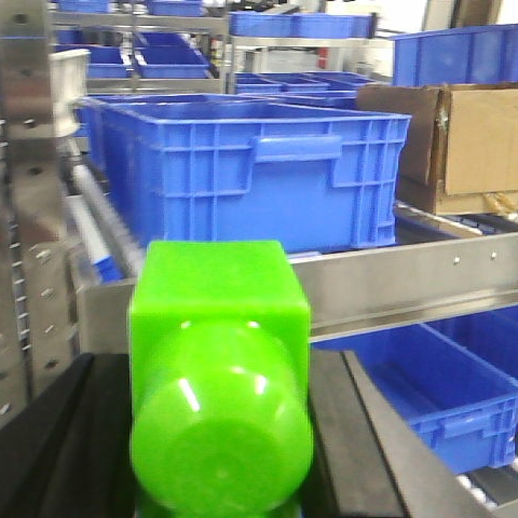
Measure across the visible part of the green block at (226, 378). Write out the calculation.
Real size ≈ 3.0 cm
Endpoints: (130, 380), (307, 377)
Size in the image = sqrt((307 - 130)^2 + (380 - 377)^2) = 177 px
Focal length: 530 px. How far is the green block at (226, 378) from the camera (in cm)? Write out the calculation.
Depth = focal length * real size / size in the image = 530 * 3.0 / 177 = 9.0 cm
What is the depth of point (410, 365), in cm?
152.9
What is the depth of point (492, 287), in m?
0.713
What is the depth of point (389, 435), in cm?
8.4
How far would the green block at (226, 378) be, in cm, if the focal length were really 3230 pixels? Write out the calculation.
Depth = focal length * real size / size in the image = 3230 * 3.0 / 177 = 54.7 cm
